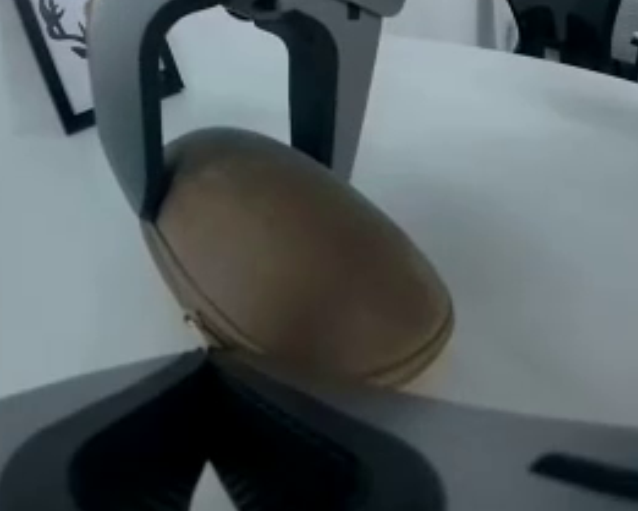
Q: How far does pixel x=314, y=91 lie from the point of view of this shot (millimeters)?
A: 152 mm
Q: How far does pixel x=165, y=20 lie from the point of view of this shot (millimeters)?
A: 99 mm
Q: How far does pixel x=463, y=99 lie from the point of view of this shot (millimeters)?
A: 349 mm
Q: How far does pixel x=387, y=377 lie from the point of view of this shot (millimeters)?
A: 130 mm
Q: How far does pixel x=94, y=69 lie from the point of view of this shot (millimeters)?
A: 95 mm
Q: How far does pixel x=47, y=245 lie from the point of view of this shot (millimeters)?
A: 186 mm
